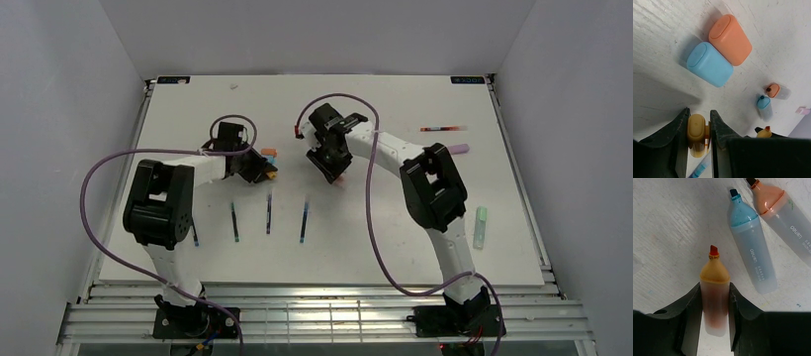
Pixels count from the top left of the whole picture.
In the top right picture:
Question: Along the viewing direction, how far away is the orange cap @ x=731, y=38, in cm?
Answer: 10.7 cm

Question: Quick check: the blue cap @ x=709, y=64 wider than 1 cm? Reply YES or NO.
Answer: YES

